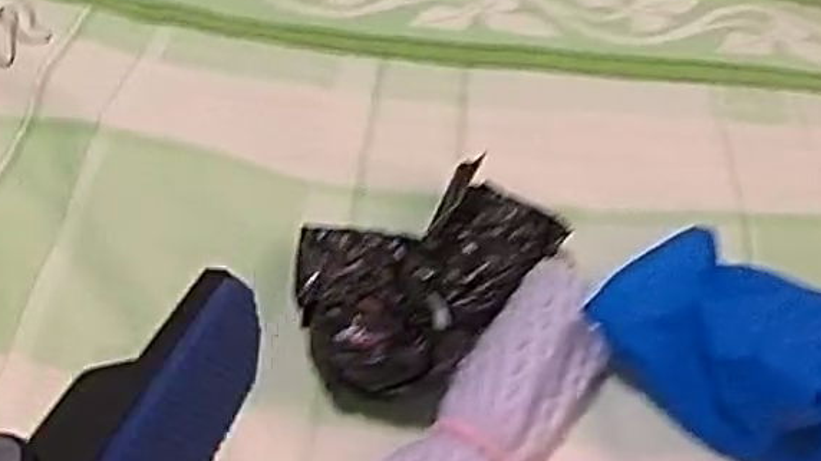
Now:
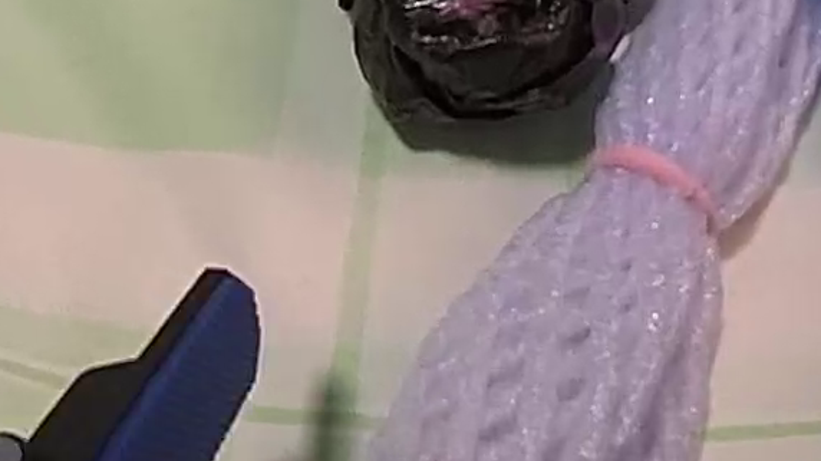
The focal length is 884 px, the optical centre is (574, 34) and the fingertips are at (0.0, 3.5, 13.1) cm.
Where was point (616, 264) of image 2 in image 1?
out of view
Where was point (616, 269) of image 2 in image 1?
out of view
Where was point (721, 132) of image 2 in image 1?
[502, 417]
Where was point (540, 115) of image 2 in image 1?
[410, 398]
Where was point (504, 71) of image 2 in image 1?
[387, 375]
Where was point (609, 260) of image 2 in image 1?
out of view
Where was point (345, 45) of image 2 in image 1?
[303, 349]
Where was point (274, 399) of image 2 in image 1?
out of view
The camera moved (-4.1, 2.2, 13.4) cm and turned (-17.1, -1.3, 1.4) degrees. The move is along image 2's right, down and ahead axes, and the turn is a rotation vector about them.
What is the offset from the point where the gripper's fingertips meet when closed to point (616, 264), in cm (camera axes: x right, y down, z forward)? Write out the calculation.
In image 1: out of view, so can't triangulate
Estimated depth ~ 13.2 cm
Right of the camera = (x - centre x) * depth / focal length = (616 - 574) * 13.2 / 884 = 0.6 cm
Down from the camera = (y - centre y) * depth / focal length = (264 - 34) * 13.2 / 884 = 3.4 cm
Offset = (right, down, depth) - fingertips = (0.6, 3.4, 13.2) - (0.0, 3.5, 13.1) = (0.6, -0.1, 0.1) cm
Between the fingers? yes
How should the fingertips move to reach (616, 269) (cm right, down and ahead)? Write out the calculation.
In image 1: out of view, so can't triangulate
Estimated depth ~ 13.1 cm
Right of the camera = (x - centre x) * depth / focal length = (616 - 574) * 13.1 / 884 = 0.6 cm
Down from the camera = (y - centre y) * depth / focal length = (269 - 34) * 13.1 / 884 = 3.5 cm
Offset = (right, down, depth) - fingertips = (0.6, 3.5, 13.1) - (0.0, 3.5, 13.1) = (0.6, 0.0, 0.0) cm
Between the fingers? yes
